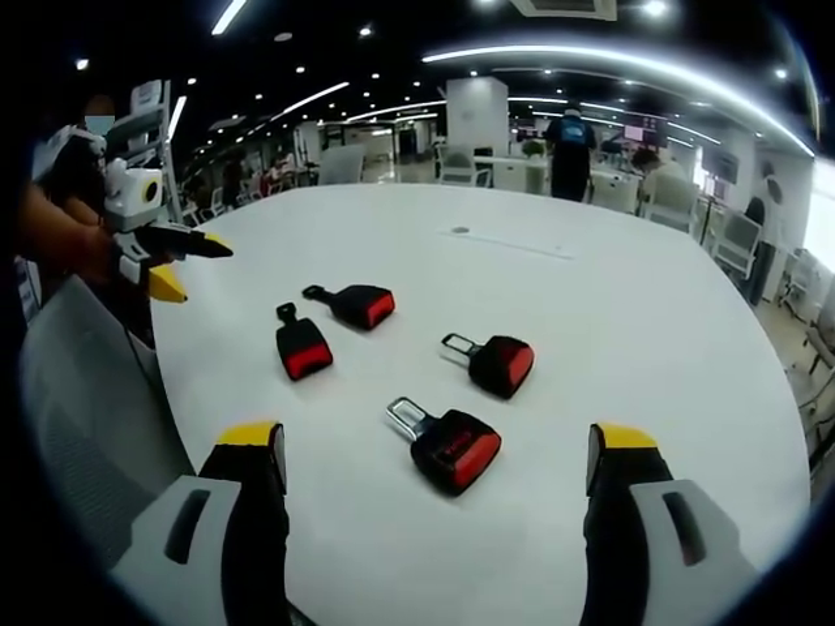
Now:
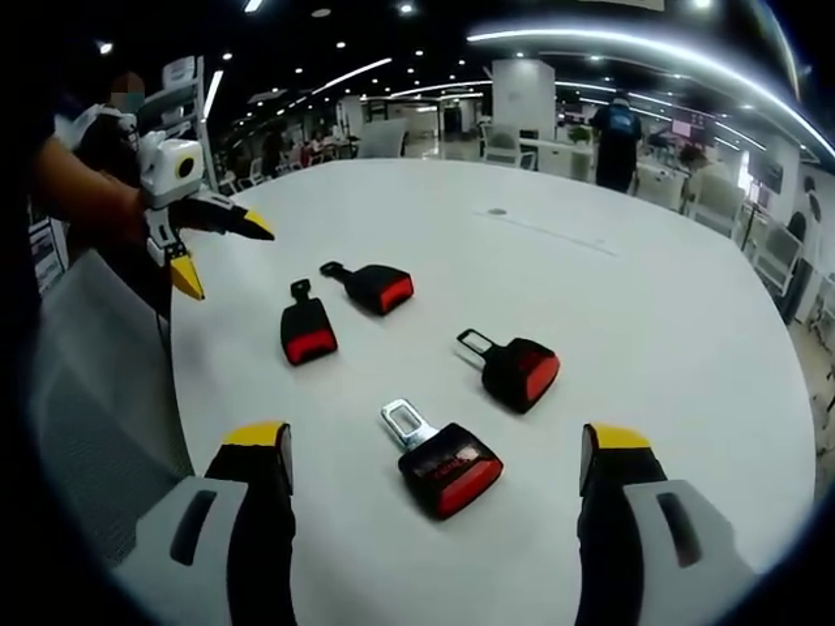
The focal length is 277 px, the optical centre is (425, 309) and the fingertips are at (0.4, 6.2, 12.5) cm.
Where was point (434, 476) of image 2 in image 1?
[446, 453]
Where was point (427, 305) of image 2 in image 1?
[409, 318]
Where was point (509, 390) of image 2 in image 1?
[494, 381]
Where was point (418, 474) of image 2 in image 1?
[429, 454]
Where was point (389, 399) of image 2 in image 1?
[390, 399]
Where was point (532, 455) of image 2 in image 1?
[523, 429]
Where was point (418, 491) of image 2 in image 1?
[429, 472]
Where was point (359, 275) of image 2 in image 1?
[342, 296]
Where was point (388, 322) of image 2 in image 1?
[375, 335]
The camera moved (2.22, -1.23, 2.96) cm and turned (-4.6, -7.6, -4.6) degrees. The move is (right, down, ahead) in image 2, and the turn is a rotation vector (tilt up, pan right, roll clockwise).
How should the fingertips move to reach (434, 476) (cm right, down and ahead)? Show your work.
Same point in image 1: (446, 453)
Lens distortion: too large to triangulate
Depth by eye ≈ 13.4 cm
Right of the camera ≈ 0.5 cm
Down from the camera ≈ 9.3 cm
From the fingertips = (right, down, depth) − fingertips = (0.5, 9.3, 13.4) − (0.4, 6.2, 12.5) = (0.1, 3.1, 0.9) cm
Would the fingertips close on that exact spot? no
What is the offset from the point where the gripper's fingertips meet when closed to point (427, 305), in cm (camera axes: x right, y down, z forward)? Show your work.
Same point in image 1: (409, 318)
Lens distortion: small
Without the rotation = (409, 318) rotated by (4.6, 7.6, 4.6) degrees = (446, 296)
Shift in x = 446 − 427 = 19 px
Pixels from centre = 446 − 425 = 21 px
Depth = (focal length × move right − pixels from centre × move ahead) ÷ shift = (277 × 2.22 − 21 × 2.96) ÷ 19 = (614.94 − 62.16) ÷ 19 = 552.78 ÷ 19 = 29.1 cm
Right of the camera = (x − centre x) × depth ÷ focal length = (427 − 425) × 29.1 ÷ 277 = 0.2 cm
Down from the camera = (y − centre y) × depth ÷ focal length = (305 − 309) × 29.1 ÷ 277 = -0.4 cm
From the fingertips = (right, down, depth) − fingertips = (0.2, -0.4, 29.1) − (0.4, 6.2, 12.5) = (-0.2, -6.6, 16.6) cm
Would the fingertips close on that exact spot? no
